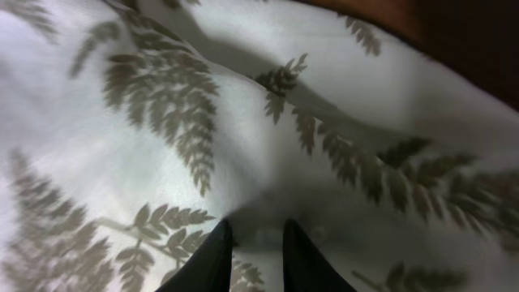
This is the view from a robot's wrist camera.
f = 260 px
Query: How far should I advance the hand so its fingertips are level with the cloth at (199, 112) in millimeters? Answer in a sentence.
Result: Measured along the approach axis, the fingertips are short of the cloth at (199, 112) by 20 mm.
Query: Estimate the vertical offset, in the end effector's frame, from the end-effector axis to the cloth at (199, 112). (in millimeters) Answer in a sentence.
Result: The vertical component of the cloth at (199, 112)'s offset from the gripper axis, in the wrist image, is 42 mm up.
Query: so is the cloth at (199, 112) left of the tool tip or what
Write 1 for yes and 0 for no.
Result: 1
